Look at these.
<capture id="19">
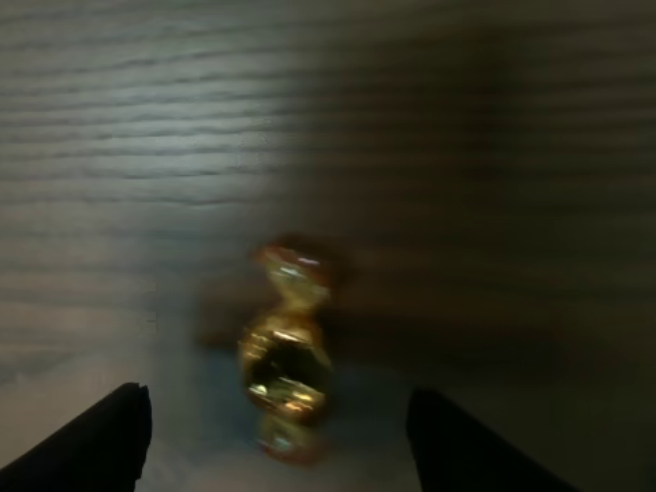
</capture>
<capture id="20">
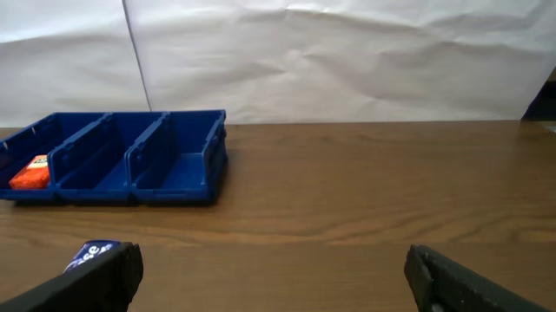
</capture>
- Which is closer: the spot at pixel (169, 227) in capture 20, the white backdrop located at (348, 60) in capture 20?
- The spot at pixel (169, 227) in capture 20.
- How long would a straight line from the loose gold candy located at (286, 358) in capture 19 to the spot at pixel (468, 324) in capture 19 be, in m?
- Roughly 0.043 m.
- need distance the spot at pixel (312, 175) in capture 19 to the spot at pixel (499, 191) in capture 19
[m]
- Roughly 0.041 m.
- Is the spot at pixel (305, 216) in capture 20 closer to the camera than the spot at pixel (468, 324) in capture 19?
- No.
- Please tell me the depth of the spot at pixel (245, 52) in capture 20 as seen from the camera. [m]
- Roughly 0.519 m.
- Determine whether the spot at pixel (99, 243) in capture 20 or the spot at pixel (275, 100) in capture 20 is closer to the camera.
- The spot at pixel (99, 243) in capture 20.
